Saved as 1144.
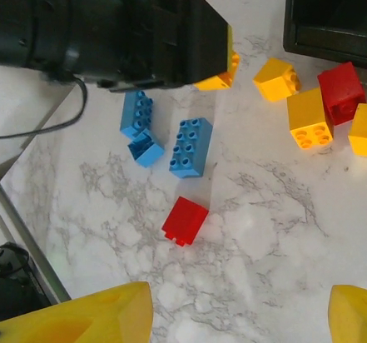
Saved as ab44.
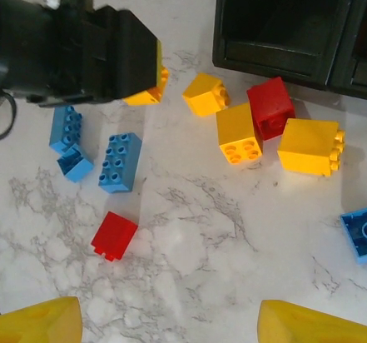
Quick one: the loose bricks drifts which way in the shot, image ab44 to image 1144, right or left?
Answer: right
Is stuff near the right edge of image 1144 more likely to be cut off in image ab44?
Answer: no
